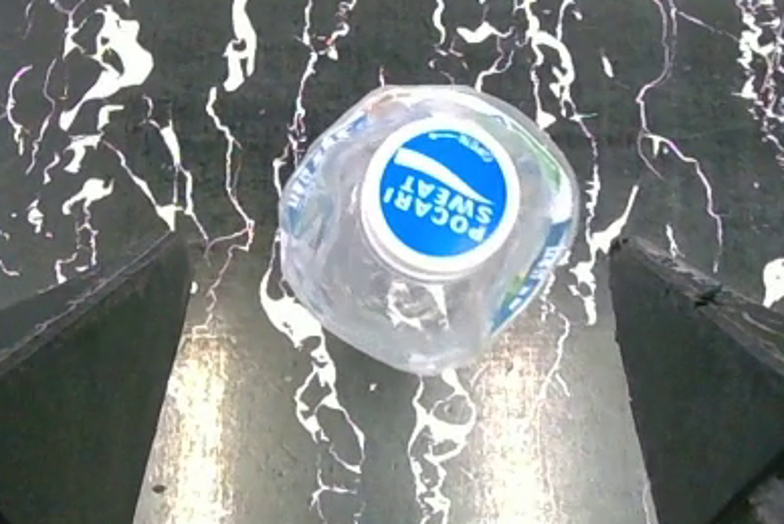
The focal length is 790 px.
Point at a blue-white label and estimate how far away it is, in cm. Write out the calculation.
Pixel: (445, 191)
Edge pixels: (398, 149), (487, 237)
Span in pixels = √((487 − 398)² + (237 − 149)²) = 125 px
Actual span ≈ 2.3 cm
Depth = focal length × actual span ÷ span in pixels = 790 × 2.3 ÷ 125 = 14.5 cm
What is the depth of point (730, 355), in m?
0.09
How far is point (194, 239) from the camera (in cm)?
33.9
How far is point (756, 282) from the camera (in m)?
0.35
